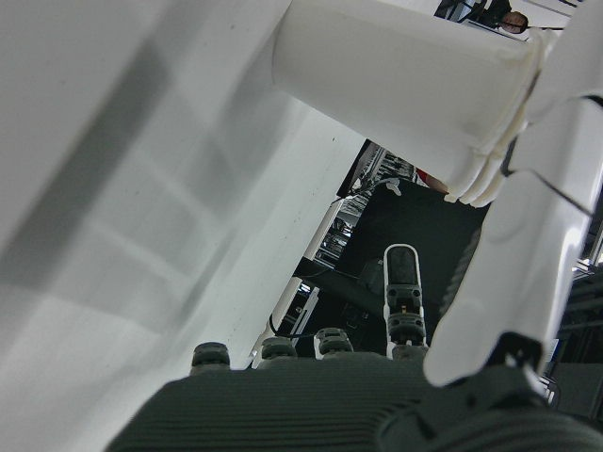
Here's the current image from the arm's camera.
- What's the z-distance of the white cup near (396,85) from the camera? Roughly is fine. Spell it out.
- one hundred ninety-two millimetres
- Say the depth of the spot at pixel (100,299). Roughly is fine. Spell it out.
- one hundred sixty-seven millimetres
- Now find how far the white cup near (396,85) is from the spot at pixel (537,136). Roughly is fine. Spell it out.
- one hundred fifteen millimetres
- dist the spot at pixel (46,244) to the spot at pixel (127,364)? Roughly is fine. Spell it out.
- one hundred nine millimetres
